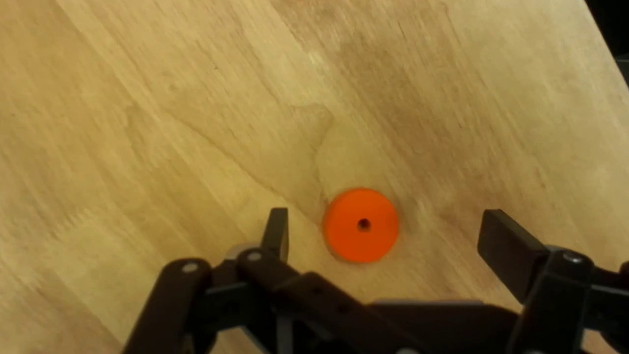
What depth would a depth sensor at the camera report for pixel (146, 162)?
Options: 16.4 centimetres | 23.6 centimetres | 11.5 centimetres | 33.8 centimetres
16.4 centimetres
Camera-to-pixel (555, 328) range?
Options: 7.7 centimetres | 4.6 centimetres
7.7 centimetres
nearer the camera? pixel (100, 76) or pixel (545, 149)
Options: pixel (100, 76) | pixel (545, 149)
pixel (100, 76)
Quick check: how far is pixel (545, 149) from pixel (100, 76)?
Options: 7.5 centimetres | 10.9 centimetres | 15.8 centimetres | 22.9 centimetres
22.9 centimetres
how far away is pixel (615, 143) from the camera in this shot
Options: 12.9 centimetres | 34.3 centimetres | 21.0 centimetres
21.0 centimetres
depth from camera for pixel (321, 308)
Options: 4.5 centimetres | 8.5 centimetres | 2.4 centimetres | 1.3 centimetres
8.5 centimetres
How much distance lies between pixel (321, 308) and pixel (282, 46), point to point?
Options: 40.7 centimetres | 72.4 centimetres | 22.8 centimetres | 12.8 centimetres
12.8 centimetres
